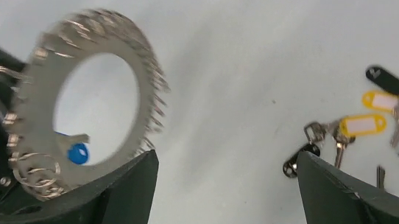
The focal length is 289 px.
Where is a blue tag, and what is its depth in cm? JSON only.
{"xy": [77, 154], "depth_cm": 20.4}
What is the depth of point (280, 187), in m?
0.330
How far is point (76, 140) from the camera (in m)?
0.204
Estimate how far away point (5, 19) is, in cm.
52.2
